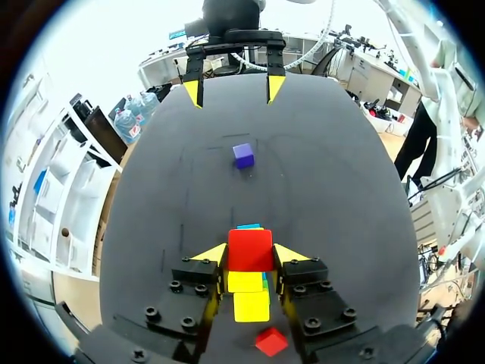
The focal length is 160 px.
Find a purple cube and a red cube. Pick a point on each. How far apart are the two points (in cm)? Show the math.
Purple cube: at (243, 152), depth ≈ 27.0 cm
Red cube: at (250, 246), depth ≈ 10.5 cm
Difference across the image ≈ 10.0 cm
Depth difference = 27.0 − 10.5 = 16.5 cm
Distance = √(difference across the image² + depth difference²) = √(10.0² + 16.5²) = 19.3 cm
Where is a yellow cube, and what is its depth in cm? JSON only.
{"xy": [251, 305], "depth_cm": 11.0}
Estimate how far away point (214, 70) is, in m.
1.571
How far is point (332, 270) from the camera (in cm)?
19.1
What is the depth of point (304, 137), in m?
0.321
